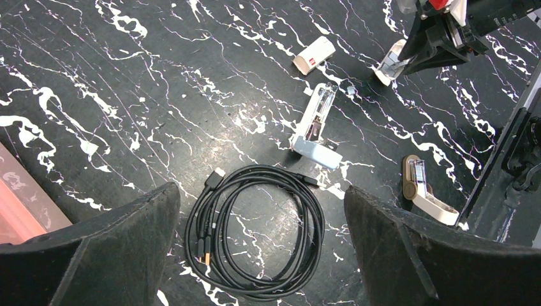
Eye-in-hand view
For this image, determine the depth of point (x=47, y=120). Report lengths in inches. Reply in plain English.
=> Roughly 11.9 in.
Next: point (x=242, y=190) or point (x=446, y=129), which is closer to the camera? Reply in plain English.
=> Point (x=242, y=190) is the nearer one.
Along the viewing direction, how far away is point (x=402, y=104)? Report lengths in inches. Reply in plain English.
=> 16.5 in.
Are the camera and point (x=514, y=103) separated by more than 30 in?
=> No.
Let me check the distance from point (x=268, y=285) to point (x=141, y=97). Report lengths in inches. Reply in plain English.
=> ~10.7 in
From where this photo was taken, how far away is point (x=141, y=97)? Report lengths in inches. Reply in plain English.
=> Point (x=141, y=97) sits about 13.0 in away.
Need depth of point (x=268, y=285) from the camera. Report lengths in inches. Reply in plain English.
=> Looks like 12.8 in.
